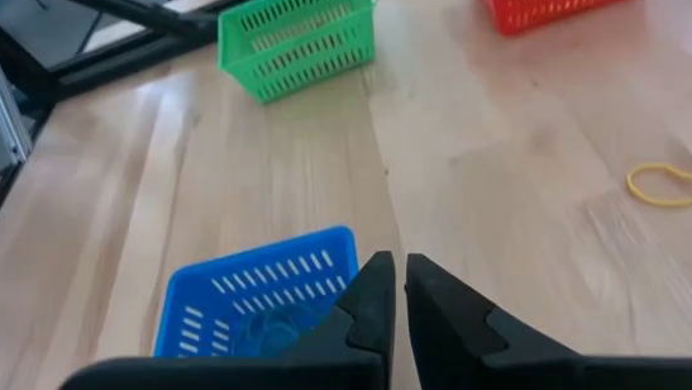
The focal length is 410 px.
measured depth of the spot at pixel (x=55, y=101): 57.1 cm
distance the spot at pixel (x=24, y=385) to the spot at pixel (x=55, y=101): 41.1 cm
more distant: the blue basket seen at (x=259, y=301) or the spot at pixel (x=566, y=289): the blue basket seen at (x=259, y=301)
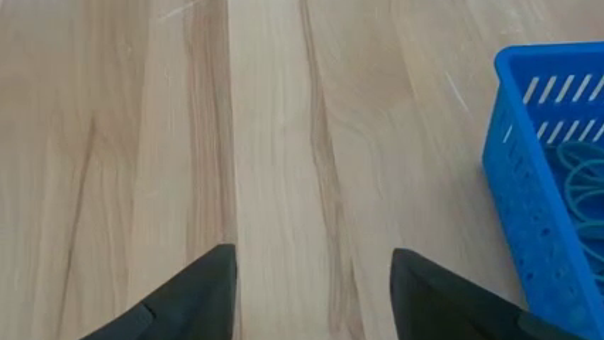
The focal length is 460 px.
measured depth of the spot at pixel (x=43, y=36): 25.8 cm
distance the blue basket seen at (x=535, y=233) to the spot at pixel (x=43, y=36): 26.8 cm
more distant: the spot at pixel (x=399, y=207) or the blue basket seen at (x=535, y=233): the spot at pixel (x=399, y=207)
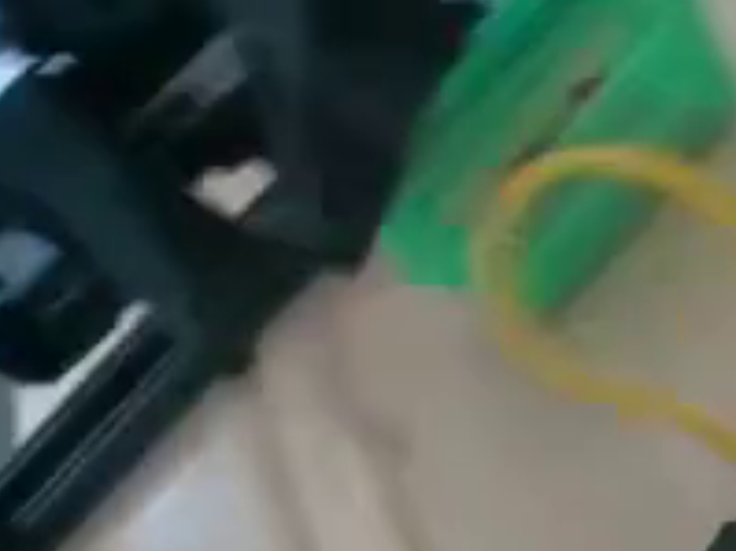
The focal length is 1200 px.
measured depth of the spot at pixel (x=615, y=342): 43.9 cm
distance the spot at pixel (x=449, y=231) to the spot at pixel (x=615, y=342): 11.2 cm
more distant: the spot at pixel (x=42, y=427) or the spot at pixel (x=327, y=72): the spot at pixel (x=42, y=427)
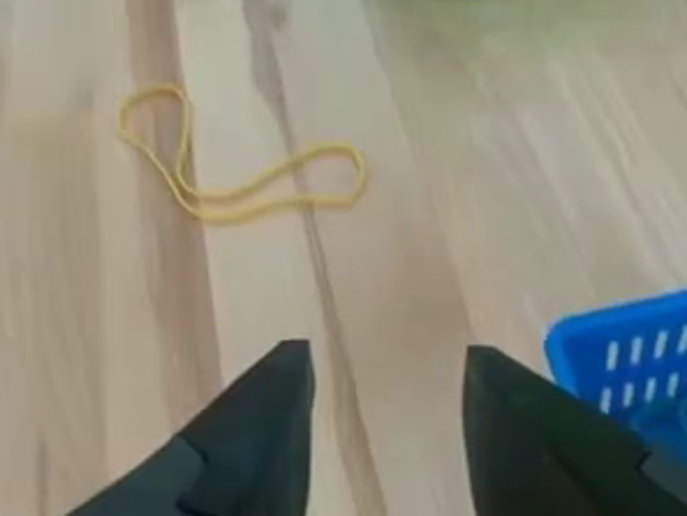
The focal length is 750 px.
measured depth of the spot at pixel (x=149, y=348): 28.9 cm
distance the spot at pixel (x=65, y=410) to the spot at pixel (x=232, y=445): 23.2 cm
more distant: the spot at pixel (x=540, y=489) or the spot at pixel (x=230, y=38): the spot at pixel (x=230, y=38)
